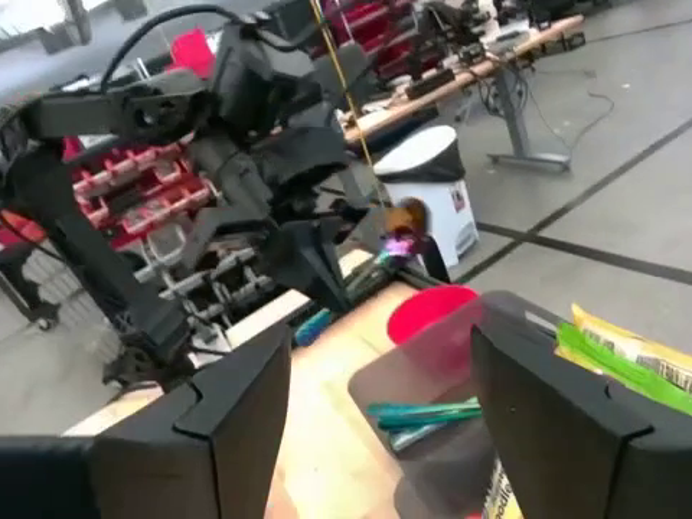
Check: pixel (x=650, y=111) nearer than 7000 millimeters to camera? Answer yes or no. Yes.
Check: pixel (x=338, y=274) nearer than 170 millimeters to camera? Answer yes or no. No.
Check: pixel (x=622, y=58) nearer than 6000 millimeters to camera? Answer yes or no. Yes.
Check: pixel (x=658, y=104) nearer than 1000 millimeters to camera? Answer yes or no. No.
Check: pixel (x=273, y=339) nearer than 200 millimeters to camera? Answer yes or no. Yes.
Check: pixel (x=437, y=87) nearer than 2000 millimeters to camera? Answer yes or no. No.
